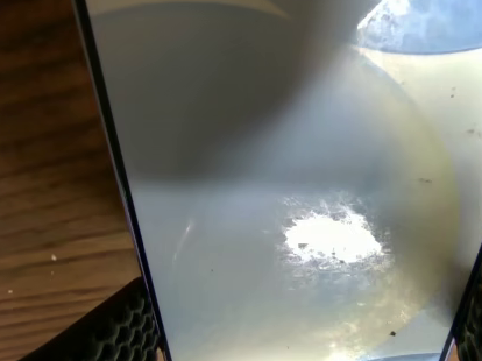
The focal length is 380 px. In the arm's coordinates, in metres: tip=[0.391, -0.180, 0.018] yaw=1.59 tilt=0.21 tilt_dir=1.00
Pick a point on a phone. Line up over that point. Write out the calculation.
Phone: at (321, 82)
Spot straight below the gripper: (289, 298)
Gap right in the picture ≈ 0.005 m
Gap up in the picture ≈ 0.058 m
Picture right, in the arm's axes = (cos(yaw), sin(yaw)) = (cos(1.59), sin(1.59)) = (-0.019, 1.000)
Picture up, in the arm's axes = (-sin(yaw), cos(yaw)) = (-1.000, -0.019)
Move = gap right × picture right + gap up × picture up = 0.005 × (-0.019, 1.000) + 0.058 × (-1.000, -0.019) = (-0.058, 0.004) m
Target = tip + move = (0.391, -0.180) + (-0.058, 0.004) = (0.333, -0.176) m
Distance to move = √((-0.058)² + 0.004²) = 0.058 m
Already lined up (within 0.02 m)? 0.058 ≥ 0.02, so no
